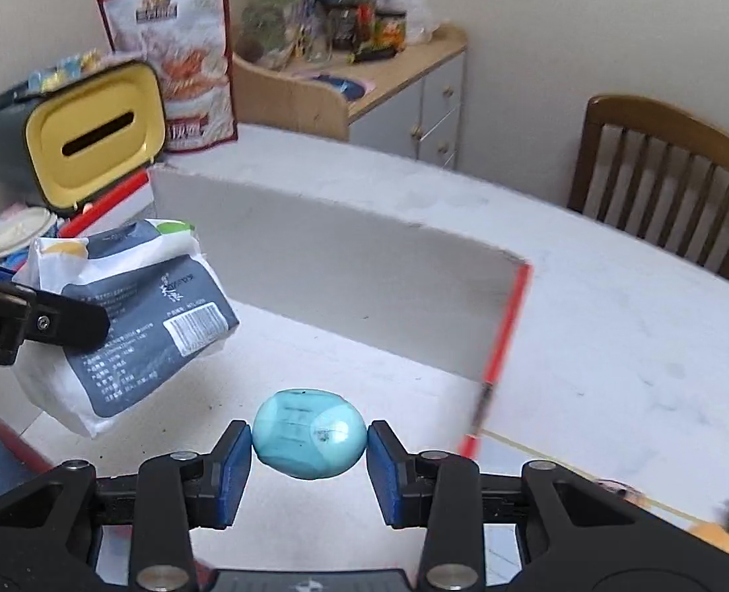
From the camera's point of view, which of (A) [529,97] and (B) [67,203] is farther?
(A) [529,97]

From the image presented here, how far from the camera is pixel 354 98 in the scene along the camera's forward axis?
66.1 centimetres

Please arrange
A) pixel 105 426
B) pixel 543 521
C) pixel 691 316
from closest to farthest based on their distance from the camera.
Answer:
pixel 543 521
pixel 105 426
pixel 691 316

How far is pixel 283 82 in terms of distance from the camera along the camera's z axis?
1.985 feet

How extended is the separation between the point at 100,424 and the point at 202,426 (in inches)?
5.05

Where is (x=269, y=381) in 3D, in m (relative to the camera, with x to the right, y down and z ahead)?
(-0.064, 0.058, 0.327)

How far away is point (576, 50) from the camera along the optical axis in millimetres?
909

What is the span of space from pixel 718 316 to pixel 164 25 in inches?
26.50

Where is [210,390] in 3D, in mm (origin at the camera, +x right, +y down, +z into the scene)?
(-103, 64, 318)

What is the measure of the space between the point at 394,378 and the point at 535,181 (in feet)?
3.175

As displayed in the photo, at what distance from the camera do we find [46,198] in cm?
42.5

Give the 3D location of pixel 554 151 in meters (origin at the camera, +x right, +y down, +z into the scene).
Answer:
(0.454, -0.341, 1.077)

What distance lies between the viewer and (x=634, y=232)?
995mm

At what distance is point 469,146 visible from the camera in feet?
3.849

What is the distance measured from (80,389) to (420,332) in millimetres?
218

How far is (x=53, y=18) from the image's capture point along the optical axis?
489 mm

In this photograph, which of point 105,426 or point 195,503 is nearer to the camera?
point 195,503

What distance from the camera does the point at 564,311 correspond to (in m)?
0.393

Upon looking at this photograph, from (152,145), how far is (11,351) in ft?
1.611

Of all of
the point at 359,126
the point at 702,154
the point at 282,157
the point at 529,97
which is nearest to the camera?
the point at 282,157

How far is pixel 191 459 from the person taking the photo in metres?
0.093

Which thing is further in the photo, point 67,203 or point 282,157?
point 282,157

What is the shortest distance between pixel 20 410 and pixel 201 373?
13.3cm
